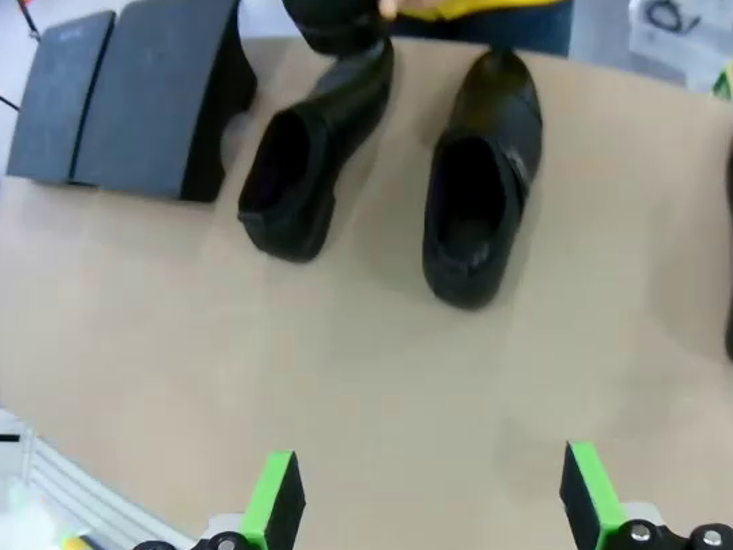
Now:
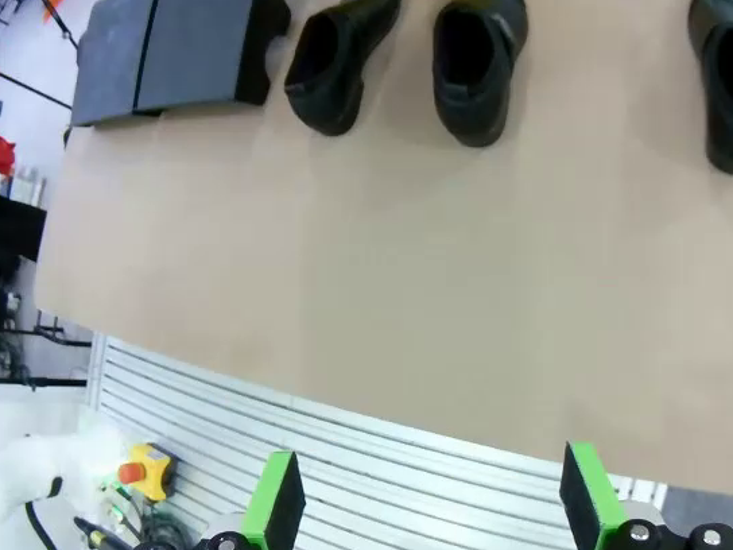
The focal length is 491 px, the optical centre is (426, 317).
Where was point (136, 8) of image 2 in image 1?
[85, 47]
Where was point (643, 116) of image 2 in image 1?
[662, 289]
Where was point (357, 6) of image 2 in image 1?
[336, 101]
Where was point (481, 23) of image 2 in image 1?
[492, 159]
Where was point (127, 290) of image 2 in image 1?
[56, 388]
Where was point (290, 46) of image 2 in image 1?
[253, 128]
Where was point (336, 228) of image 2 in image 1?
[290, 379]
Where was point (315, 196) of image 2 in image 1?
[268, 334]
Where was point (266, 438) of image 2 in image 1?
out of view
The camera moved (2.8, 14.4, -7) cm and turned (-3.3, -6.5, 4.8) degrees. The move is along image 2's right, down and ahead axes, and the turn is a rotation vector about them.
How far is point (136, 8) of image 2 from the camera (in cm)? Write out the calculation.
Match in image 1: (85, 47)
Lens distortion: too large to triangulate
Depth by eye ≈ 58.6 cm
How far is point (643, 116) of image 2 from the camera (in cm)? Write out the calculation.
Match in image 1: (662, 289)
Lens distortion: too large to triangulate
Depth by eye ≈ 45.9 cm
